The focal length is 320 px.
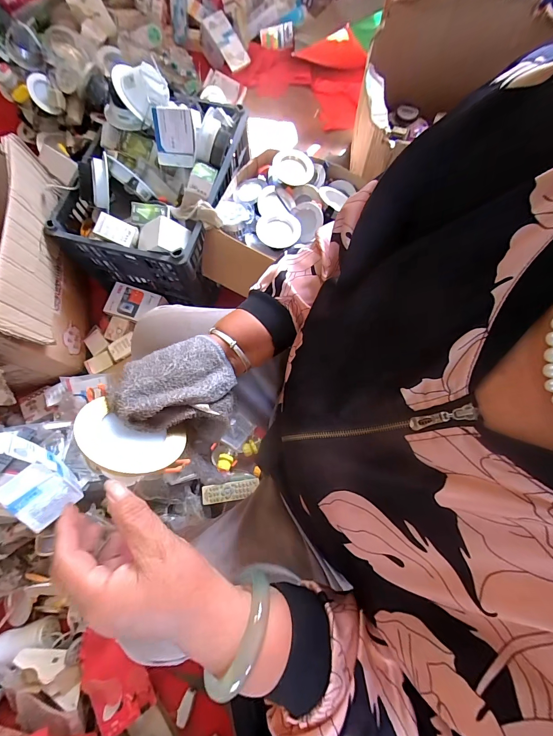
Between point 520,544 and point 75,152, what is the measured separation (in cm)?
148.5

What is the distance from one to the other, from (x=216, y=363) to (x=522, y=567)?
27.9cm

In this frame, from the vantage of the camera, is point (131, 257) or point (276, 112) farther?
point (276, 112)

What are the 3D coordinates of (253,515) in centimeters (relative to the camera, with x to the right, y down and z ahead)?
(-3.2, 19.7, 42.3)

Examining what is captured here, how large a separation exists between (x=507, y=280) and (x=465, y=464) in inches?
4.05

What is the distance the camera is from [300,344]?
0.320 m

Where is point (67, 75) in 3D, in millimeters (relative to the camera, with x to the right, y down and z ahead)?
(-659, -919, 990)

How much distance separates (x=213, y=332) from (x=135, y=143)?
0.755 meters

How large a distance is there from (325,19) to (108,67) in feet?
3.236

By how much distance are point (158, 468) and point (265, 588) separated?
12.6 cm

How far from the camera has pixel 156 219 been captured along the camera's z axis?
71.0 centimetres

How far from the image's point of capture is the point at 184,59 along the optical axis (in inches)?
42.92

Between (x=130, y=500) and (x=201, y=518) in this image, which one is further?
(x=201, y=518)

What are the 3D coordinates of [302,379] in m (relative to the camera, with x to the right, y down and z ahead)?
(0.024, 0.011, 0.292)

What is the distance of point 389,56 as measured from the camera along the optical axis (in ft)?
2.700

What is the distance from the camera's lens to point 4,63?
1.029 m

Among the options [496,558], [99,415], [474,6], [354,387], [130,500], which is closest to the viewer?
[496,558]

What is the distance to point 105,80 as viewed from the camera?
1041 mm

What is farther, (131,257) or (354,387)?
(131,257)

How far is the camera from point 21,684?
63.1cm

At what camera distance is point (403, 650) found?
21.8 centimetres

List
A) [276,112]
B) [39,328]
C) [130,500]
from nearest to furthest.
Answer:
[130,500] < [39,328] < [276,112]

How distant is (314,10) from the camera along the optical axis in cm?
135.1
